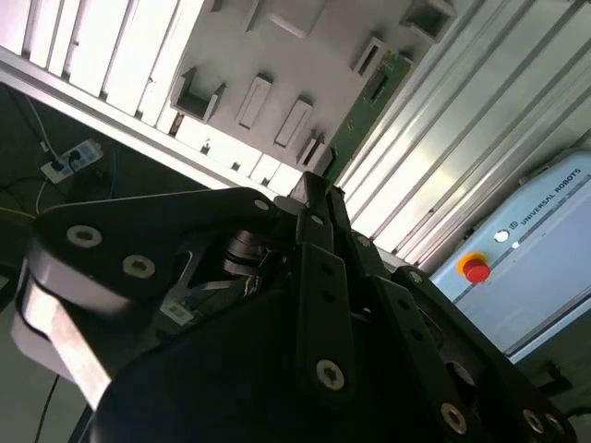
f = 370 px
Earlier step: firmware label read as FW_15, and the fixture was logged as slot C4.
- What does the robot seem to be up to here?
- Possibly assembling or handling parts
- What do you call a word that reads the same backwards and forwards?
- A palindrome
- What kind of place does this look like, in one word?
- Workshop
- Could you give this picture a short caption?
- Black gripper above a ribbed metal worktable
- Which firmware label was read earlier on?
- The firmware label read earlier was FW_15.
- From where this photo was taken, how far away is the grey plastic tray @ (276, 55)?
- ~35.9 centimetres
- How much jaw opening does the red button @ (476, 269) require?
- ~2.6 centimetres
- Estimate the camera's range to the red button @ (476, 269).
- ~43.3 centimetres
